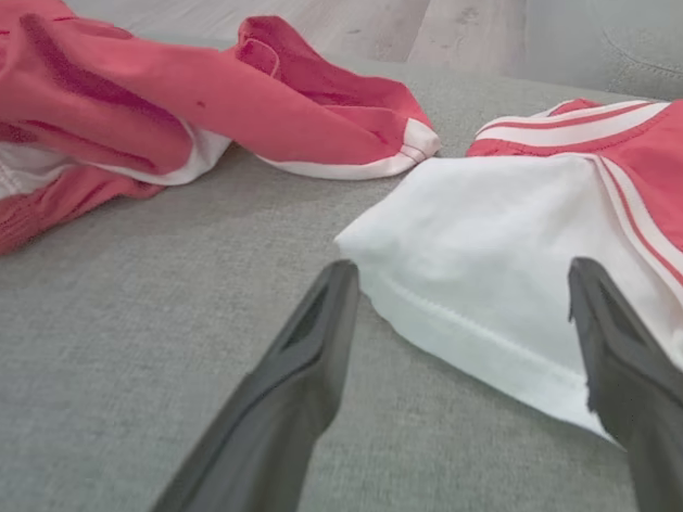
* **depth of pixel <374, 125>:** 25 cm
* **pixel <388, 251> range from camera:** 18 cm
* **pixel <46, 463> depth estimate:** 17 cm
* **camera proximity pixel <62, 237> vs pixel <54, 478>:** pixel <54, 478>
* **pixel <207, 464> observed depth:** 7 cm
* **pixel <151, 270> camera range:** 22 cm
